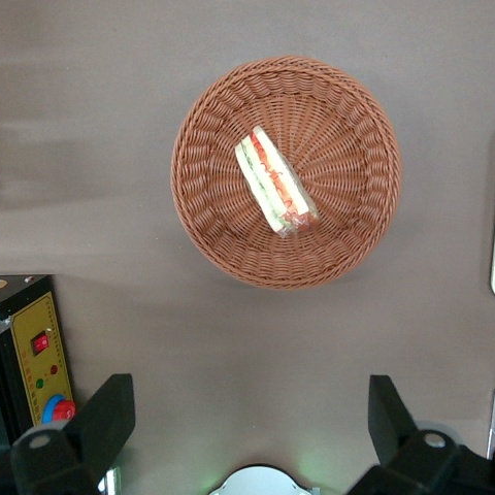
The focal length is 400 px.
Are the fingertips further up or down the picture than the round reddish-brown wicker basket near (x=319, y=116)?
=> down
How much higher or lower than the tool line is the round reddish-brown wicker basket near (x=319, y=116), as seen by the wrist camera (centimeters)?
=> up 16.9 cm
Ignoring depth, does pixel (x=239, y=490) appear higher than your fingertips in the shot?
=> no
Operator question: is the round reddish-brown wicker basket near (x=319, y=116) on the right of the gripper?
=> yes
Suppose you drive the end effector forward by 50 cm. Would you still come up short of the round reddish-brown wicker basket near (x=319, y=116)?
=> no
